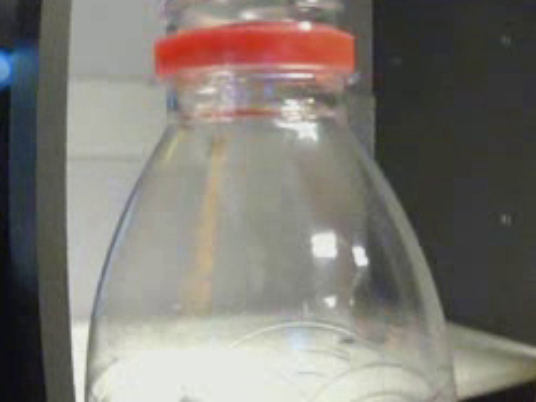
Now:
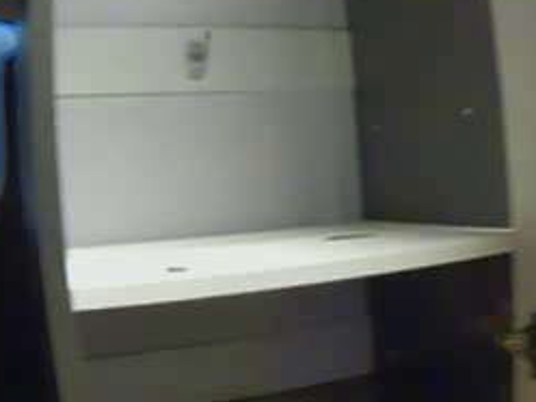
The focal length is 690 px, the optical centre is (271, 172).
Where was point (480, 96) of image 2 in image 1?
[521, 200]
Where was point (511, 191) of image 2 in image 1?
out of view
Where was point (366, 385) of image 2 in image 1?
out of view
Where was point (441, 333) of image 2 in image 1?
out of view
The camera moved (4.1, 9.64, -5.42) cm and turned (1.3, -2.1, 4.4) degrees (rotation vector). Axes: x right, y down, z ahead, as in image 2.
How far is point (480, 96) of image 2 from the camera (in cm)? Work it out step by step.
In image 1: (521, 200)
Lens distortion: too large to triangulate
Estimated depth: about 57.5 cm
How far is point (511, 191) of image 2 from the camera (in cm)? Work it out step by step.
In image 1: out of view, so can't triangulate
Estimated depth: about 53.7 cm
